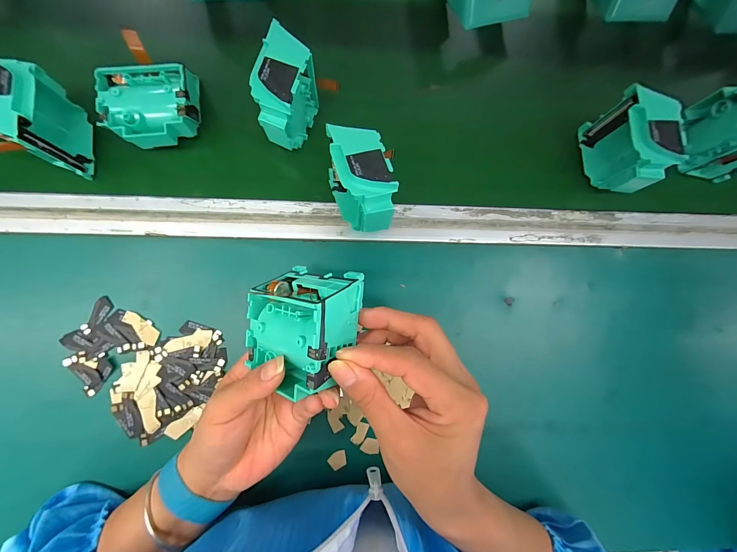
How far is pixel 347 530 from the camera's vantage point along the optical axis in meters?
0.195

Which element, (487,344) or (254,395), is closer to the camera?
(254,395)

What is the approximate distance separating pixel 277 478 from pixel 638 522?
2.066 ft

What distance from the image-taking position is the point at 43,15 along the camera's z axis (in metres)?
0.354

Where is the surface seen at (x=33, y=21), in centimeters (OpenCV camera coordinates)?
(-36.5, -27.8, 34.9)

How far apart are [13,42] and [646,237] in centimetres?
70.7

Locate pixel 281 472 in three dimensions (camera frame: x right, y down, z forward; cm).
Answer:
(-8.0, 18.2, 29.6)

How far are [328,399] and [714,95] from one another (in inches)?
18.26

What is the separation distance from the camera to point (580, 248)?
0.330m

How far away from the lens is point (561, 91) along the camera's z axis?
349mm

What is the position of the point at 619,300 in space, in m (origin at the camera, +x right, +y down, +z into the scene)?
(0.271, 0.026, 0.345)

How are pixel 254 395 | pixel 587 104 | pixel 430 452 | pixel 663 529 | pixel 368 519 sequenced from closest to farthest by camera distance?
pixel 430 452 → pixel 254 395 → pixel 368 519 → pixel 587 104 → pixel 663 529

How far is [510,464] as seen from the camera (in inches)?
12.15

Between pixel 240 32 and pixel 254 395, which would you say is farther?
pixel 240 32

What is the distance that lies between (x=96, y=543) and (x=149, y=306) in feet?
0.573

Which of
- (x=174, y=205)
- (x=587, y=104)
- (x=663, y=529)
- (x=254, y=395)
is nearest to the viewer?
(x=254, y=395)

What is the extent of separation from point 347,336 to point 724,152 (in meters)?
0.411

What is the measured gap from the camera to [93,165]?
31.0 centimetres

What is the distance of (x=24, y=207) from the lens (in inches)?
11.64

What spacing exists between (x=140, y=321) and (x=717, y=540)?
0.772 meters

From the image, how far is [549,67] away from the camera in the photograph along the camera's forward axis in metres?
0.356

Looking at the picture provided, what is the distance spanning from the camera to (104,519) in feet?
0.782

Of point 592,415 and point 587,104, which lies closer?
point 587,104
